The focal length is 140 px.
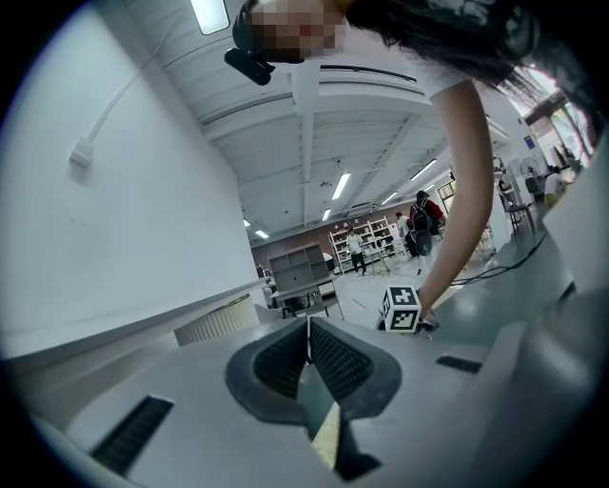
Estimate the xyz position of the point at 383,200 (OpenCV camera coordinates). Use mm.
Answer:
(2674, -1518, 4457)

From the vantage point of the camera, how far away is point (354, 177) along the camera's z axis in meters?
3.54

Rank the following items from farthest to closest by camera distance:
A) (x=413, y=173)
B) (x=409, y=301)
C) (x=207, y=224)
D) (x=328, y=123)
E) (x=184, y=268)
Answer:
1. (x=413, y=173)
2. (x=328, y=123)
3. (x=207, y=224)
4. (x=184, y=268)
5. (x=409, y=301)

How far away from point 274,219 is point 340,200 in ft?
7.27

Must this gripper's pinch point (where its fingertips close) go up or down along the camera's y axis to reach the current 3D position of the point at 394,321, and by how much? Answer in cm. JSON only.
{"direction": "down", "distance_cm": 9.9}

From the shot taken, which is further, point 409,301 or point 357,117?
point 357,117

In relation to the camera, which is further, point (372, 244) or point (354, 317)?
point (372, 244)

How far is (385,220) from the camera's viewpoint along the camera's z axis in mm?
4377

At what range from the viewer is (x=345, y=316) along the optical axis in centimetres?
222.6

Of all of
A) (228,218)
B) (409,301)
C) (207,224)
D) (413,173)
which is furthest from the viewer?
(413,173)

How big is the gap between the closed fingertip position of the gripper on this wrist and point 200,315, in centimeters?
20.6

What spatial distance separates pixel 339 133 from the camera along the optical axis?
2115 mm

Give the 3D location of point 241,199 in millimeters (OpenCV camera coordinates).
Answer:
(-1572, -1109, 3264)

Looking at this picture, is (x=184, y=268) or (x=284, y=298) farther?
(x=284, y=298)

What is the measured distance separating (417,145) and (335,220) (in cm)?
326.6

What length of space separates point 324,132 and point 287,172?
109.5 centimetres

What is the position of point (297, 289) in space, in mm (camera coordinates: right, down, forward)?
(-117, 665, 2080)

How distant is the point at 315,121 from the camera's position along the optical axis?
1.77 meters

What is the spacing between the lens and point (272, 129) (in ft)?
5.58

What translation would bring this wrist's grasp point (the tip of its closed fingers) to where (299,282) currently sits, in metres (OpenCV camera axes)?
(-0.106, 0.577, 2.221)

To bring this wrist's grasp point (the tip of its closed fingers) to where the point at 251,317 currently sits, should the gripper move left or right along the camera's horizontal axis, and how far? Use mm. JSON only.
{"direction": "left", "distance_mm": 185}

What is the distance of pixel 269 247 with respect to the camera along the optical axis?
4.66 metres

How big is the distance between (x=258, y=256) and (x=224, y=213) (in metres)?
3.29

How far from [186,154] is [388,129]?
10.775 feet

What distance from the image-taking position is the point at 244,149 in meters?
1.89

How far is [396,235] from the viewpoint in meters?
4.33

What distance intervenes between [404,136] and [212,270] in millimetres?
3833
